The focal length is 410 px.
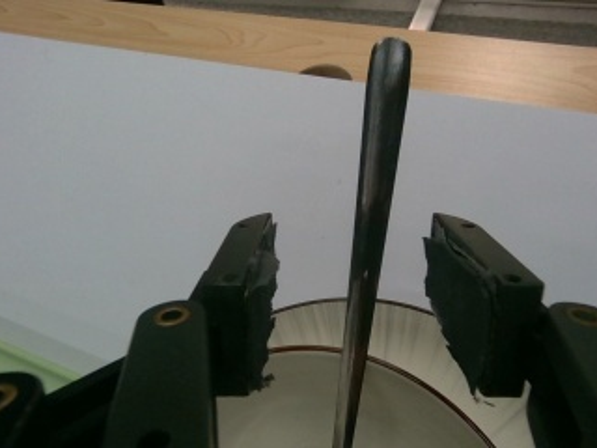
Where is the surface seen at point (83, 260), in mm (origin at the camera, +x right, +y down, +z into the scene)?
(-124, 21, 239)

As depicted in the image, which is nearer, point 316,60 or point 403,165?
point 403,165

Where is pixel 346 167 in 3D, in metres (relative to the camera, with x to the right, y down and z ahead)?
(0.029, -0.034, 0.244)

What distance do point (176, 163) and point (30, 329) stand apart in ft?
0.406

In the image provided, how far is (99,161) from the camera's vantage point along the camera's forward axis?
0.281 m

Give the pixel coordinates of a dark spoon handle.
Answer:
(375, 187)

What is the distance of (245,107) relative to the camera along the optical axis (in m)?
0.287

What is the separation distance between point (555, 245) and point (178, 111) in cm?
25.5

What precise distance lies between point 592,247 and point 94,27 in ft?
1.560

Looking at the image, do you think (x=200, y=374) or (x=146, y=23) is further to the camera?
(x=146, y=23)

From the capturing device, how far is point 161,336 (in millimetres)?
66

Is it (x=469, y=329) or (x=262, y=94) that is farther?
(x=262, y=94)

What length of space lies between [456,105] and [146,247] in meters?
0.210

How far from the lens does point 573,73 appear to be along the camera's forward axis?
0.278 metres

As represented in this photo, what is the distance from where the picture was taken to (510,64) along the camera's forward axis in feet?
0.963

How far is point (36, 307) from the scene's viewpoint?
0.227 metres

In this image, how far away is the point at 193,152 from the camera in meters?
0.272

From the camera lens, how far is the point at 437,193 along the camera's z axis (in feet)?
0.737
